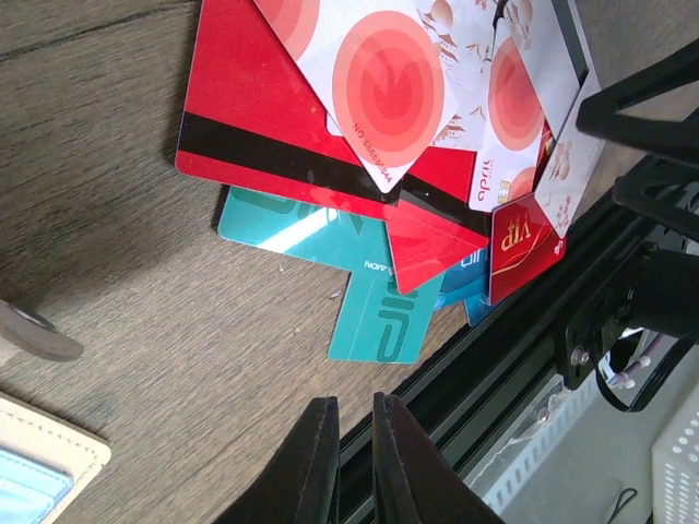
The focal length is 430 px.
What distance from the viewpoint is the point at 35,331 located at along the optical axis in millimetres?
82

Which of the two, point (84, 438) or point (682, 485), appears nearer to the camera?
point (84, 438)

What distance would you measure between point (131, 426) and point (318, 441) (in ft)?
0.320

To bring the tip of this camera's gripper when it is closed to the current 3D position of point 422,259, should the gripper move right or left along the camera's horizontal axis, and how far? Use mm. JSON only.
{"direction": "right", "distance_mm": 30}

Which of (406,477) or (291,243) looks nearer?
(406,477)

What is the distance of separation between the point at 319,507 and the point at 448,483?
0.75 inches

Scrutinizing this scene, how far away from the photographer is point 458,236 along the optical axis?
7.98 inches

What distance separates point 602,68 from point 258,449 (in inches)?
11.07

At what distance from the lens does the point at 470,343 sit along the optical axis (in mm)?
252

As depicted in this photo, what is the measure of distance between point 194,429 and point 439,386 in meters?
0.139

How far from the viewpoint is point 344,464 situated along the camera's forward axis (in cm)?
21.4

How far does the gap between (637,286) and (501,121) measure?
0.640 feet

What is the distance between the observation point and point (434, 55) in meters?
0.167

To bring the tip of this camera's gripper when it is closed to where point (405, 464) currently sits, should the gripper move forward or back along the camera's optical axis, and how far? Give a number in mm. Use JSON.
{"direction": "back", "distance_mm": 33}

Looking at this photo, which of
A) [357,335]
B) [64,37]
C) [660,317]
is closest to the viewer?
[64,37]

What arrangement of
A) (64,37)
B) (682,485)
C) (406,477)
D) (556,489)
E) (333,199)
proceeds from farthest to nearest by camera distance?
(682,485) → (556,489) → (333,199) → (64,37) → (406,477)

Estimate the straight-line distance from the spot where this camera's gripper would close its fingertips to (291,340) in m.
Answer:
0.076

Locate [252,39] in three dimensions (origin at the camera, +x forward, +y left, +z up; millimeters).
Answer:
(127, 30, 68)

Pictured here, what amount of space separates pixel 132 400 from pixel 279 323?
54 millimetres

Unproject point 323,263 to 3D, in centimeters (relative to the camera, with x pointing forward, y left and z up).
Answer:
(16.5, 1.2, 0.1)

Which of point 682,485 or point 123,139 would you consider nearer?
point 123,139

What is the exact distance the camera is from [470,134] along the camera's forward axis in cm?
19.1

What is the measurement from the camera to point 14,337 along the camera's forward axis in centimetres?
7.7

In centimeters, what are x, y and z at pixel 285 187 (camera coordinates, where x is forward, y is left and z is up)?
(14.3, 2.3, 2.6)

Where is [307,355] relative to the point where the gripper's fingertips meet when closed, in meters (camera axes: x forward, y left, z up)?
(0.078, 0.019, -0.002)

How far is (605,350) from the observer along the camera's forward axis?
1.079 feet

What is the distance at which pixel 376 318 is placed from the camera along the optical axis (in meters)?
0.189
